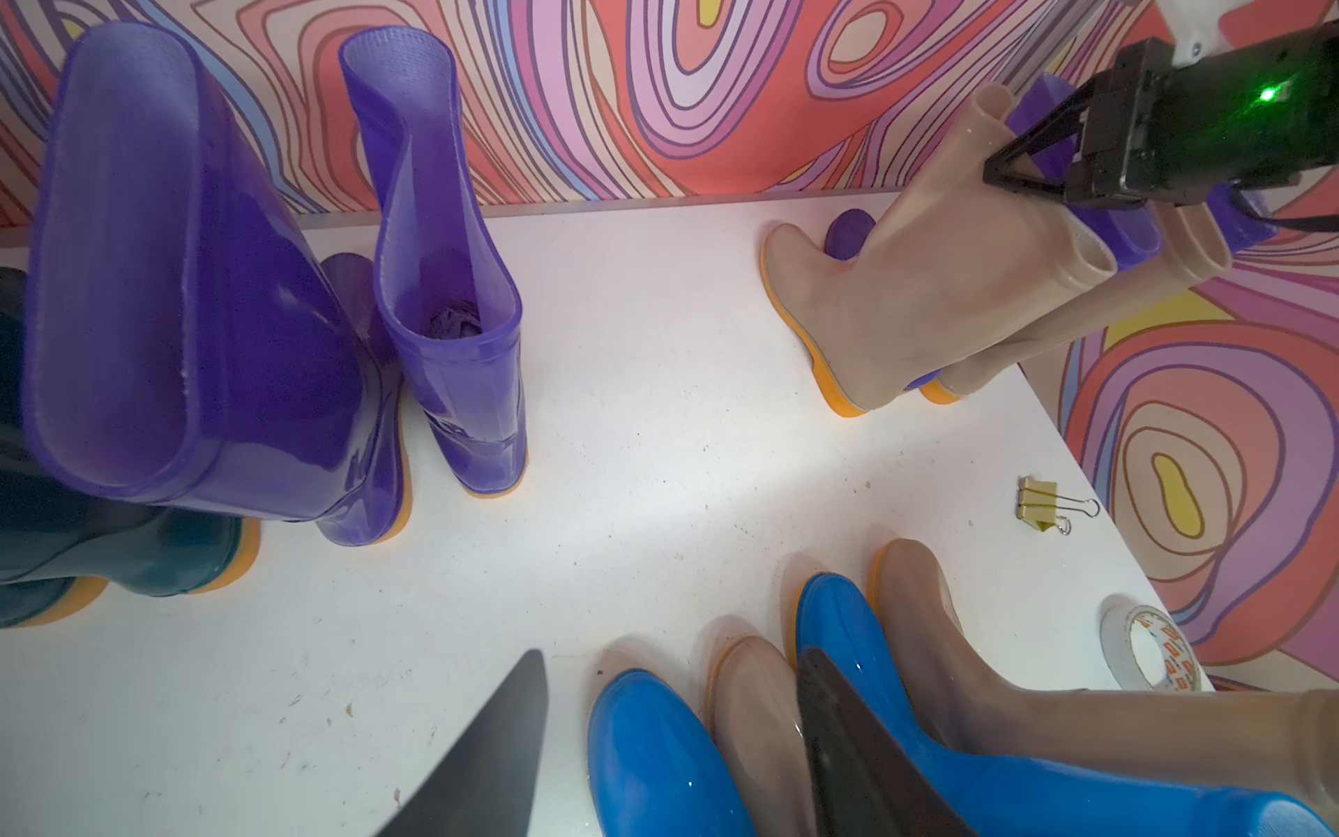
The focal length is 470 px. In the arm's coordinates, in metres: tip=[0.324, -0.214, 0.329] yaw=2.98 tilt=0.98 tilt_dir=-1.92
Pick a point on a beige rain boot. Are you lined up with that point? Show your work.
Beige rain boot: at (973, 257)
Going straight down, the gripper lands at: (560, 676)
Offset right in the image ≈ 0.261 m
Offset up in the image ≈ 0.260 m
Image right, in the arm's axes = (cos(yaw), sin(yaw)) = (cos(2.98), sin(2.98)) = (-0.987, 0.161)
Image up, in the arm's axes = (-sin(yaw), cos(yaw)) = (-0.161, -0.987)
Move = offset right × image right + offset up × image up = 0.261 × (-0.987, 0.161) + 0.260 × (-0.161, -0.987) = (-0.299, -0.215) m
Goal = tip + move = (0.324, -0.214) + (-0.299, -0.215) = (0.025, -0.429) m
Length of the move = √((-0.299)² + (-0.215)²) = 0.368 m
Lined up (within 0.02 m)? 0.368 ≥ 0.02, so no
